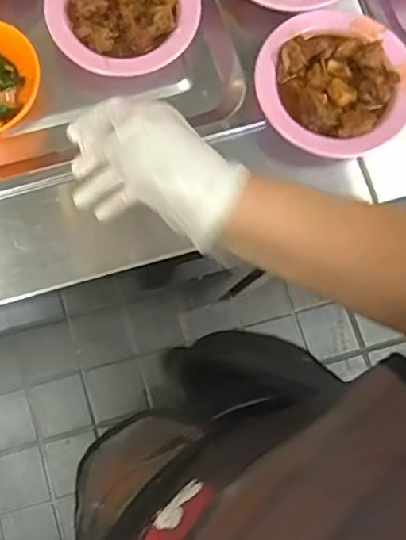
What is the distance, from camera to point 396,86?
587mm

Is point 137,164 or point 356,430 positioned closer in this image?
point 356,430

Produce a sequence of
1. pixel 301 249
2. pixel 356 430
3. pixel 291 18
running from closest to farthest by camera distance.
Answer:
pixel 356 430 → pixel 301 249 → pixel 291 18

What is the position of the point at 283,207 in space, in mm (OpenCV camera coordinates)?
(46, -37, 378)

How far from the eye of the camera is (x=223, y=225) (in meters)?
0.388

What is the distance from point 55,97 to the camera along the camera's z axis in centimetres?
60.9

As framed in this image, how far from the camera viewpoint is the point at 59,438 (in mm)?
1241

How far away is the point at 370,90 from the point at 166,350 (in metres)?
0.839

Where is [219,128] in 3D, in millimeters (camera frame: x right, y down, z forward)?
(14, -134, 593)

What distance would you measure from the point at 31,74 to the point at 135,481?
14.61 inches

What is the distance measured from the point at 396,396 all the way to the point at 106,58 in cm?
43.4

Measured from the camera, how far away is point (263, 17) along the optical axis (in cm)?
61.3

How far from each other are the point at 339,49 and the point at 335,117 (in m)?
0.067

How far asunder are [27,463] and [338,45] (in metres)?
0.986

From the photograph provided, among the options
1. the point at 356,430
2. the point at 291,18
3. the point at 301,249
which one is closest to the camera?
the point at 356,430

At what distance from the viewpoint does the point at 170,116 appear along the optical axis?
0.410 metres

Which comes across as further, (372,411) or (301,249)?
(301,249)

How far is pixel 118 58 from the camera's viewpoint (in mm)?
572

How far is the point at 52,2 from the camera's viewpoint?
0.566 m

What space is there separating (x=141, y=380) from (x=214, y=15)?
33.22 inches

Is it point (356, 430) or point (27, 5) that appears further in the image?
point (27, 5)

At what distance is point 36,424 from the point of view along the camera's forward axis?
1240 mm

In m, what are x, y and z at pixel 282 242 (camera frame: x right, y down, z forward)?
(0.046, -0.017, 0.383)
